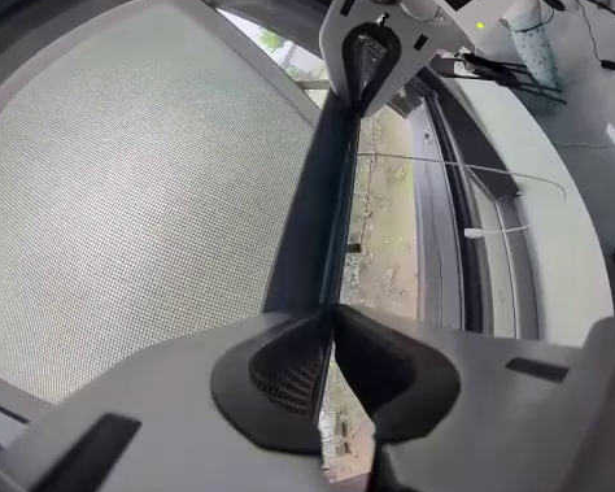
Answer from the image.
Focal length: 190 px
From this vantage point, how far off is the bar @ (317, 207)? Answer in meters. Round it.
0.13 meters from the camera.
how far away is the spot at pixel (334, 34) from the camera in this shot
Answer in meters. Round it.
0.10 meters or so.
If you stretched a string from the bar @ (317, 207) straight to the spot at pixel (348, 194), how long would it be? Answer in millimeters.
roughly 26 millimeters
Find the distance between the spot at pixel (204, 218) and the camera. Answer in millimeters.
About 318 millimeters.
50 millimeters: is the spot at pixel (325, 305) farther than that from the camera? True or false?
true
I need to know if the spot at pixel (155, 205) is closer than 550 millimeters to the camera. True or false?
true
